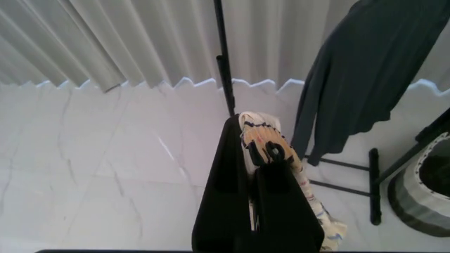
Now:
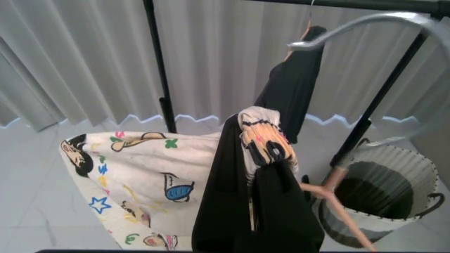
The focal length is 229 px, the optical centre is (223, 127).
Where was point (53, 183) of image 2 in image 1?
[119, 140]
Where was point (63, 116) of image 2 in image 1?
[124, 78]
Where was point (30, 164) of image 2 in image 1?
[99, 122]
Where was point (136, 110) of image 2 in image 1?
[190, 73]
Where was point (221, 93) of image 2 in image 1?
[281, 53]
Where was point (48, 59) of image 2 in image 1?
[109, 20]
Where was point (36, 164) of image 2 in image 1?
[104, 122]
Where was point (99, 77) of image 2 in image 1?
[155, 38]
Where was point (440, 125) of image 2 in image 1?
out of view
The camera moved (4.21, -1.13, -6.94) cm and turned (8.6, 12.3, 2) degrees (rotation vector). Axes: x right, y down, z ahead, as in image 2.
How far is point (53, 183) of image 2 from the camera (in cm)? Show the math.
Same point in image 1: (119, 140)
Lens distortion: small
Corrected for the turn = (119, 140) rotated by (-8.6, -12.3, -2) degrees = (50, 185)
Shift in x = 50 - 53 = -3 px, too small to triangulate
Depth: about 138.1 cm
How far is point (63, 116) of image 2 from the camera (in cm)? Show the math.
Same point in image 1: (124, 78)
Lens distortion: small
Corrected for the turn = (124, 78) rotated by (-8.6, -12.3, -2) degrees = (60, 114)
Shift in x = 60 - 63 = -3 px, too small to triangulate
Depth: about 164.8 cm
